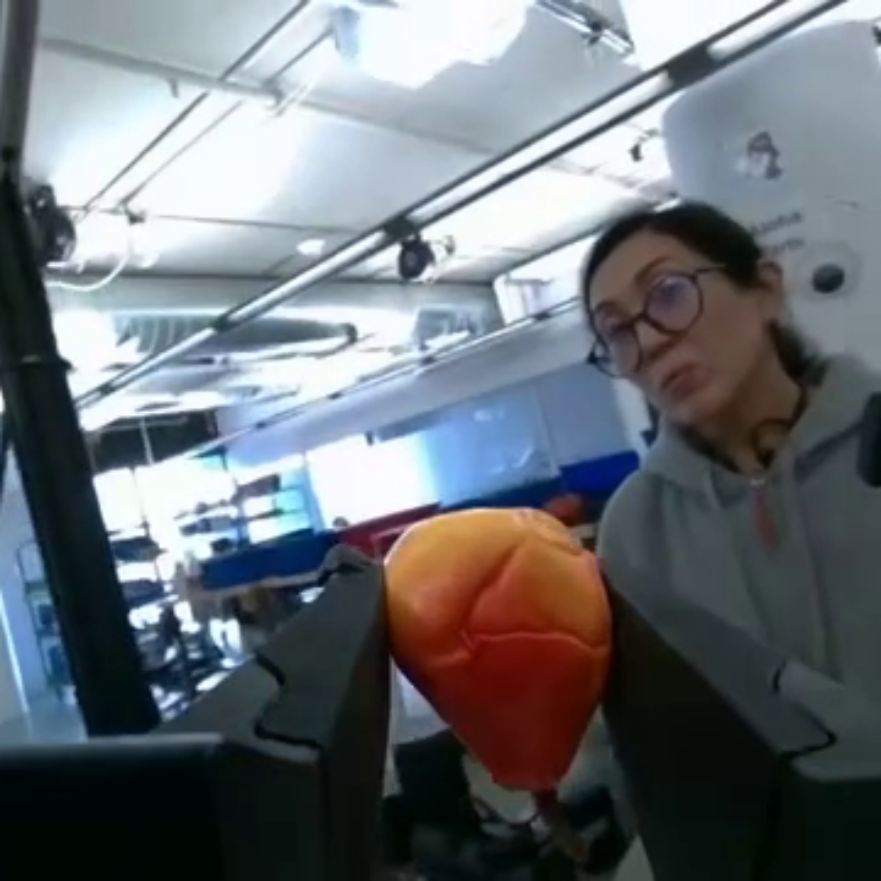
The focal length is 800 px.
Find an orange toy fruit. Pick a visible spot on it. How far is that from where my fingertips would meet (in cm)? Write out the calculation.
Where the fingertips would meet: at (493, 587), depth ≈ 11.0 cm
Orange toy fruit: at (498, 603), depth ≈ 8.8 cm
Ahead = object depth − fingertip depth = 8.8 − 11.0 = -2.2 cm
Right of the fingertips ≈ -0.1 cm
Down from the fingertips ≈ -0.2 cm
Distance = √(ahead² + right² + down²) = √((-2.2)² + (-0.1)² + (-0.2)²) = 2.2 cm
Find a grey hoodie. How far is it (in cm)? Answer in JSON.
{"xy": [781, 549], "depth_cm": 62.6}
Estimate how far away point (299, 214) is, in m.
4.14
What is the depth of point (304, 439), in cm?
503.0
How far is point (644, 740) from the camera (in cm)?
8.9
